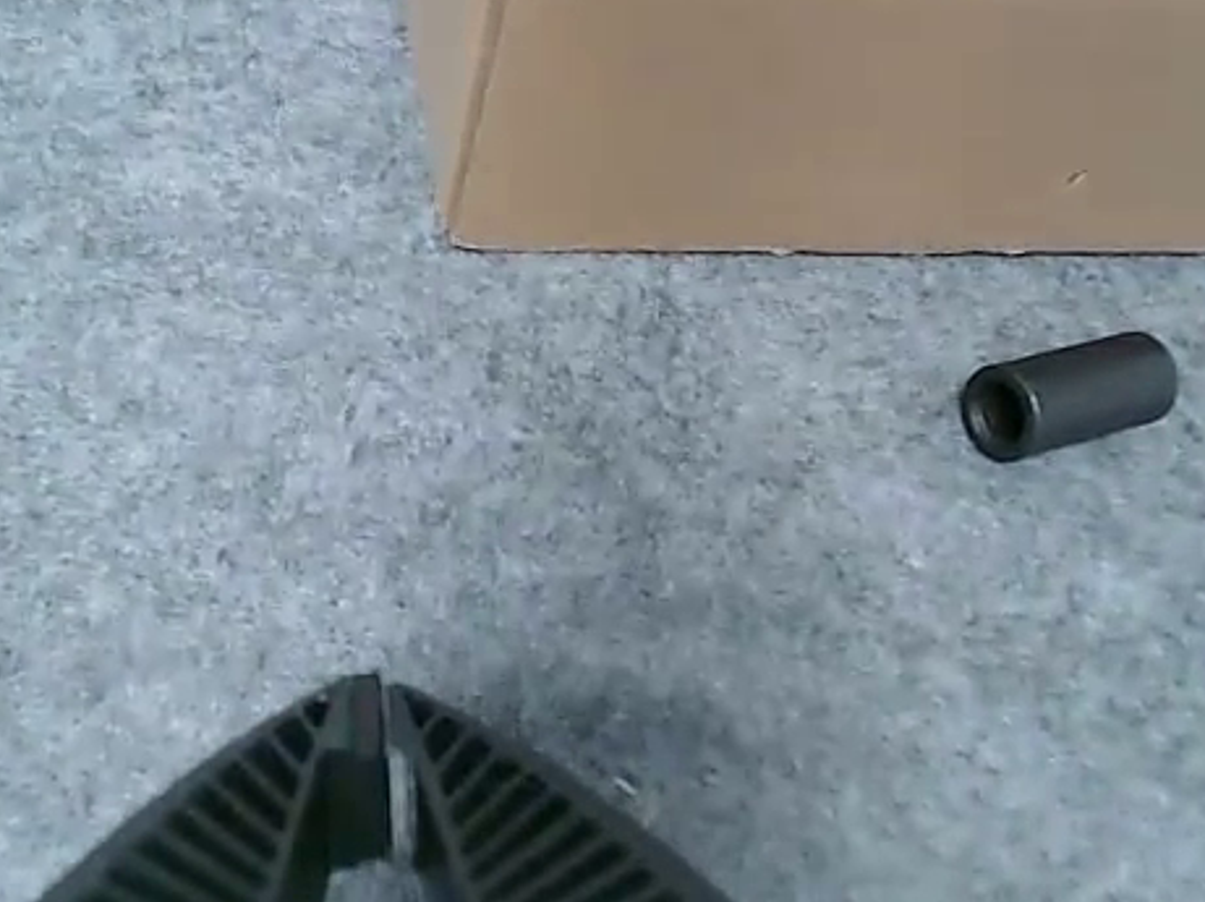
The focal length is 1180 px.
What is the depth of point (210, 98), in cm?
22.6
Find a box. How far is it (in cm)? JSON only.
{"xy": [876, 77], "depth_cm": 19.6}
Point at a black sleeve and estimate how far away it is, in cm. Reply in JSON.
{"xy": [1065, 393], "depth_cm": 21.1}
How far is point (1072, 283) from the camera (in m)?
0.24
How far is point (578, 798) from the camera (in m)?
0.11
